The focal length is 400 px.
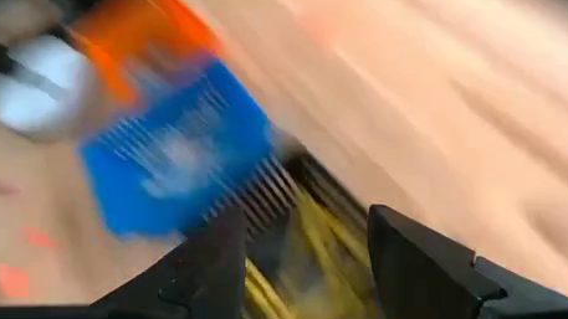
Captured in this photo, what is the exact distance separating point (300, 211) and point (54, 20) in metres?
0.49

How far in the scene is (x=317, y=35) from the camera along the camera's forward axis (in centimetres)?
43.1

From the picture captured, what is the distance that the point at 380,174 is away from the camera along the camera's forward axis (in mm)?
337

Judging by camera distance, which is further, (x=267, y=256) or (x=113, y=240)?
(x=113, y=240)

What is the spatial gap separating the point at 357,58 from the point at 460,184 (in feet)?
0.53

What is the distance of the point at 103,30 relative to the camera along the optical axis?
1.514 feet

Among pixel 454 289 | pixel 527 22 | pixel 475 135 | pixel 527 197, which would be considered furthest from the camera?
pixel 527 22

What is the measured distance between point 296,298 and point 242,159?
111 millimetres

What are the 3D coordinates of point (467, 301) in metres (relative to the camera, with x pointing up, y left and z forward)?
(-0.022, -0.028, 0.062)

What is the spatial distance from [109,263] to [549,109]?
39.8 centimetres

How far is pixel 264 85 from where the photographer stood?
42.0cm

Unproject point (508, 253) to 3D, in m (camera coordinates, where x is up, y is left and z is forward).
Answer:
(-0.065, -0.156, 0.282)

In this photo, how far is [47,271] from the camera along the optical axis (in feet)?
1.26

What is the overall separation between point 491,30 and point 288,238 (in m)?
0.27

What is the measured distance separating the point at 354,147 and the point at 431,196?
7.7cm

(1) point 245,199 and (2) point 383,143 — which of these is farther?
(2) point 383,143

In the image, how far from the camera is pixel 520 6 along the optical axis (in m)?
0.37

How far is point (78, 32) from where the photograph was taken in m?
0.52

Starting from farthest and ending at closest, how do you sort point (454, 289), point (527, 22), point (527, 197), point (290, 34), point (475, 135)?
1. point (290, 34)
2. point (527, 22)
3. point (475, 135)
4. point (527, 197)
5. point (454, 289)

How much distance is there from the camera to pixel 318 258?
30.8 centimetres

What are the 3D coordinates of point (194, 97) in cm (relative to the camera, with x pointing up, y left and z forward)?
(6.0, 8.7, 38.7)

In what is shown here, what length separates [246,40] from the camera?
460 millimetres

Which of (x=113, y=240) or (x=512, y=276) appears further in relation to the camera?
(x=113, y=240)
